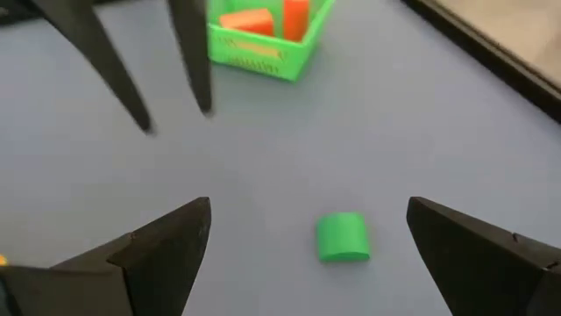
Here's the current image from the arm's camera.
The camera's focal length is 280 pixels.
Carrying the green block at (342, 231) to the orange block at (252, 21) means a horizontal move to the left in the frame.
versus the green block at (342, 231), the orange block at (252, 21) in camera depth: farther
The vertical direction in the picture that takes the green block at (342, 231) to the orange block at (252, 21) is up.
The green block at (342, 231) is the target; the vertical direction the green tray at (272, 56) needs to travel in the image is down.
